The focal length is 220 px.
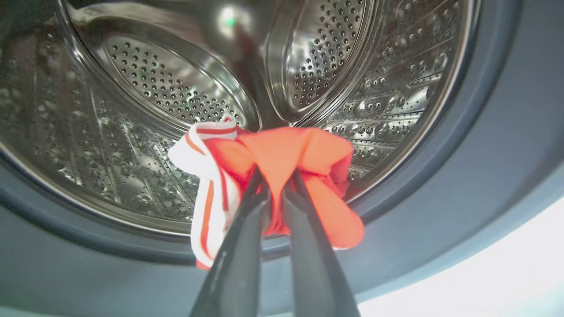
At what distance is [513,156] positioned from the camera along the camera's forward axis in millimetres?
119

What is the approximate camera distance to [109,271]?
158 millimetres

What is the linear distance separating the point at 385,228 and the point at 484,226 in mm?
77

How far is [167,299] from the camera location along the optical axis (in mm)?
174

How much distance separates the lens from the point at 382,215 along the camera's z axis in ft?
0.691

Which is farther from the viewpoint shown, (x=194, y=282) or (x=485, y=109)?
(x=194, y=282)

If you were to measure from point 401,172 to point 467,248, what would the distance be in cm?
8.4

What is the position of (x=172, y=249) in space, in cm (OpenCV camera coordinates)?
(-10.6, 9.6, 21.2)

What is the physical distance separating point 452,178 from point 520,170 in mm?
48

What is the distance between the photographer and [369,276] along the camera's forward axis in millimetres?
184

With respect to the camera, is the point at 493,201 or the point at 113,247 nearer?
the point at 493,201

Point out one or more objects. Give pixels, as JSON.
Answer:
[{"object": "red garment", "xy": [308, 149]}]

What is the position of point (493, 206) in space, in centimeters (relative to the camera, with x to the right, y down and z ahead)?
(13.7, 3.4, 13.2)

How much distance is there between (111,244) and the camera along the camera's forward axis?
17.3 cm

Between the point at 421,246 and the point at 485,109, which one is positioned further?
the point at 421,246

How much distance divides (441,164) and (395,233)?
0.236 ft

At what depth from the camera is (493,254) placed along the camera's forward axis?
158 millimetres

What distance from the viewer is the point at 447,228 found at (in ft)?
0.519
